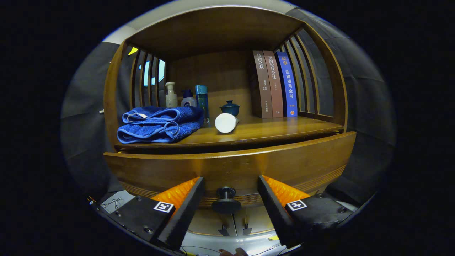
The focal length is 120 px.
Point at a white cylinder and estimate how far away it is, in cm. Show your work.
Pixel: (226, 121)
Endpoints: (216, 117), (234, 128)
Apparent size = √((234 - 216)² + (128 - 117)²) = 21 px
Real size ≈ 3.7 cm
Distance from the camera = focal length · real size / apparent size = 120 · 3.7 / 21 = 21.1 cm
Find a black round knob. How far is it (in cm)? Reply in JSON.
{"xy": [226, 205], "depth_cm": 10.3}
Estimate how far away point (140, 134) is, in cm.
17.6
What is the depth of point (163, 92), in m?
0.431
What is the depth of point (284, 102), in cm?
33.4
